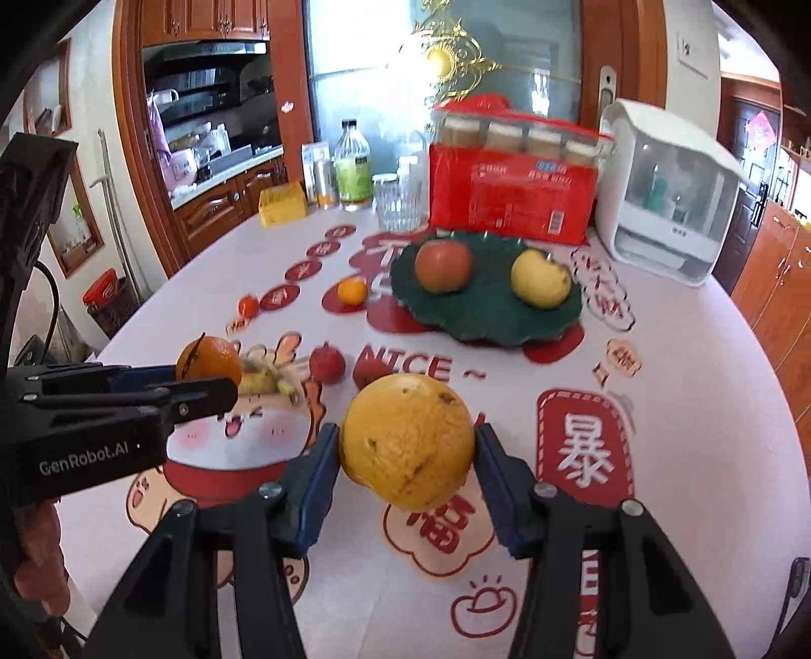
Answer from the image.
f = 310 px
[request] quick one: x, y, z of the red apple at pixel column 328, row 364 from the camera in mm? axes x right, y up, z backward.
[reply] (-70, -14, -269)
